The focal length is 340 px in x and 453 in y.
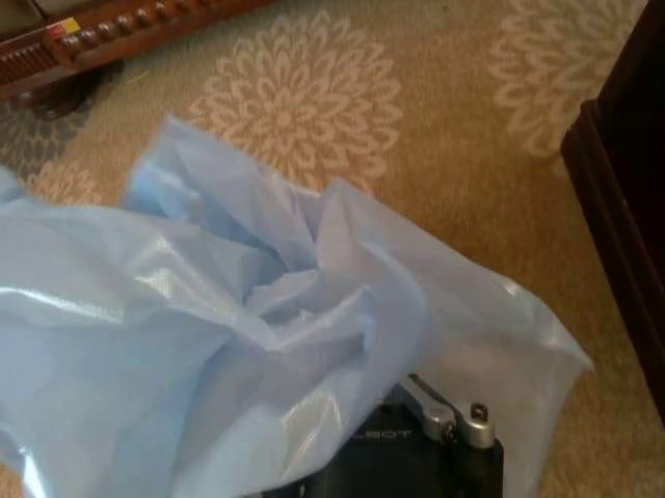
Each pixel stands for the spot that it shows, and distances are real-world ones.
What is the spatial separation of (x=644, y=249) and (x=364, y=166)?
37.6 cm

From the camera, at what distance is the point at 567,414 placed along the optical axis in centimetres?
40.9

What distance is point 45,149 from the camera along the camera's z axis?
2.494ft

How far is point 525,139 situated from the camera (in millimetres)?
528

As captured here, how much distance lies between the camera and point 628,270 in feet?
1.335

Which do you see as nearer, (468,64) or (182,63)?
(468,64)

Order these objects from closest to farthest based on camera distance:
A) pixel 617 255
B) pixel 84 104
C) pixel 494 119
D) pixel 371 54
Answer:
pixel 617 255 < pixel 494 119 < pixel 371 54 < pixel 84 104

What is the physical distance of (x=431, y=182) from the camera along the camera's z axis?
0.538m

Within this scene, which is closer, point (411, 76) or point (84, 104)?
point (411, 76)

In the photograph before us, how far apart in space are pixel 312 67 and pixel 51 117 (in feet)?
2.058

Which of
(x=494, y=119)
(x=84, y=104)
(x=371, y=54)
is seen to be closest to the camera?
(x=494, y=119)

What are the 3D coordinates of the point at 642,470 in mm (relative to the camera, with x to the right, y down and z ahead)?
(346, 183, 380)

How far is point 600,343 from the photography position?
1.391 ft

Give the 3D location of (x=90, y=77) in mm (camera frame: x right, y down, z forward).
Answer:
(-584, -318, 797)

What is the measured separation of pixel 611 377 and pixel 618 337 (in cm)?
4.0

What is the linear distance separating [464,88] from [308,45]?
317 mm

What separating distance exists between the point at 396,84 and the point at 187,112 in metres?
0.429

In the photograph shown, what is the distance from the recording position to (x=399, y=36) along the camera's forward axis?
0.644 metres

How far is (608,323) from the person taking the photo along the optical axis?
42.9cm

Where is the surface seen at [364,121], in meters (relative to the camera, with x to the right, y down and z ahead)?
(0.050, -0.178, 0.600)

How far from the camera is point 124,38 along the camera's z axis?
2.125 ft

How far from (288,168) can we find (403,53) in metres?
0.271

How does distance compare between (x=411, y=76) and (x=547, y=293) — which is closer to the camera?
(x=547, y=293)
